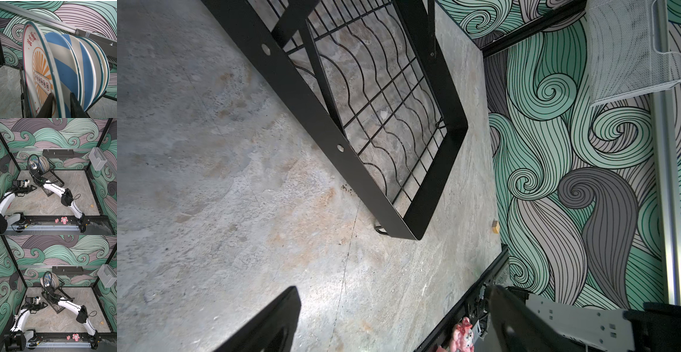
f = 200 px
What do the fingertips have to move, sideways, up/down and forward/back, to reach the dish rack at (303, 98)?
Left by 8cm; up by 7cm; forward by 13cm
